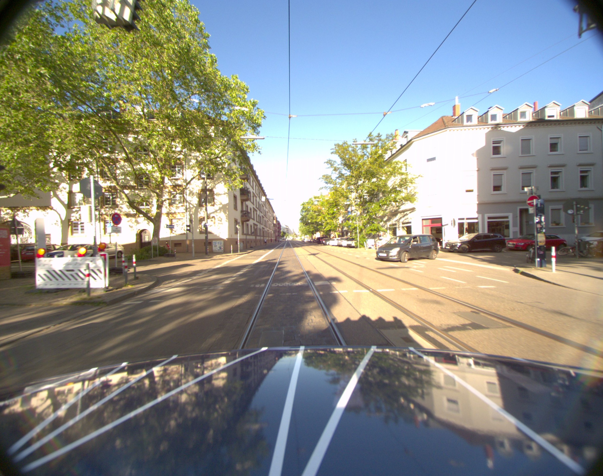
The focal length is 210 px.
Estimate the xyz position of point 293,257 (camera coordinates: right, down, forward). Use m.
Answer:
(-0.77, 1.49, 18.32)

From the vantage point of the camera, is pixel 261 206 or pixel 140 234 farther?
pixel 261 206

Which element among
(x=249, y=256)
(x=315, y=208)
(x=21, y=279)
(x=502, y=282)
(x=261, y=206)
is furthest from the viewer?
(x=261, y=206)

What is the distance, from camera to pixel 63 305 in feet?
18.3

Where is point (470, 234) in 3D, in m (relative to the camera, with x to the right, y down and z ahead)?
(18.34, -0.67, 23.15)

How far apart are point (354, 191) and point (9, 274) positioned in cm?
2929

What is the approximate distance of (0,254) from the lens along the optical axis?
9437mm

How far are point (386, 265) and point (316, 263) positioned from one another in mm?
4209

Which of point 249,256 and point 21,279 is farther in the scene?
point 249,256

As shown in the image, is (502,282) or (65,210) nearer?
(502,282)

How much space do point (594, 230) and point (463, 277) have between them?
2565 centimetres

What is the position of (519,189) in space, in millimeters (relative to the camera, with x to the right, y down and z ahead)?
(21460, -5000, 20922)

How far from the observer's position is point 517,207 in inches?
826

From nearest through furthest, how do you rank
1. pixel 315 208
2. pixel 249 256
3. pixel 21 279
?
pixel 21 279, pixel 249 256, pixel 315 208

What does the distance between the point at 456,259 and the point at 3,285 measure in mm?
22959

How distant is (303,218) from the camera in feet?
189

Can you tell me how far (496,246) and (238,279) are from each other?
20.5 m

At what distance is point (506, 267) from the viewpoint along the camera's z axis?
10492 mm

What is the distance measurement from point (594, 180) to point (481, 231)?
458 inches

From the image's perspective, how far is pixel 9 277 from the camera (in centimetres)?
969

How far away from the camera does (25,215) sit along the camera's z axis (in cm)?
2325

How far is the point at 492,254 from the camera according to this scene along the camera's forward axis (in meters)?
16.2

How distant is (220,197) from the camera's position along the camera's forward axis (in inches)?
967
